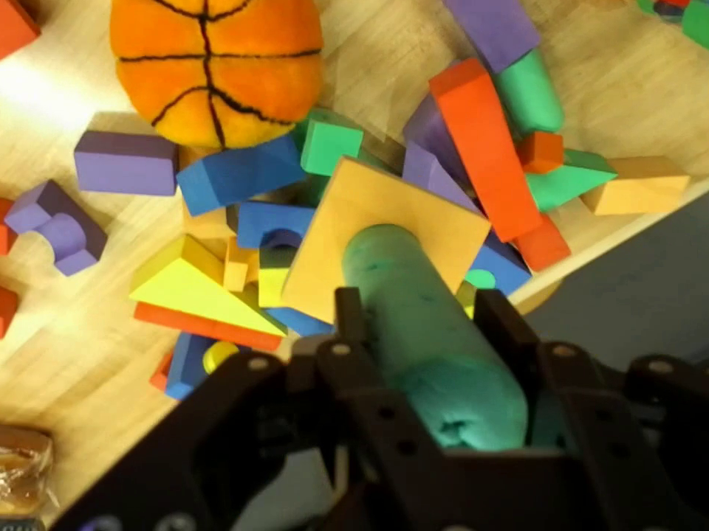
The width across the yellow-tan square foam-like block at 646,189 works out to 0.050 m.
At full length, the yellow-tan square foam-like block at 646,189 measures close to 0.081 m.
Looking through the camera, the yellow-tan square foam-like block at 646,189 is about 0.476 m away.
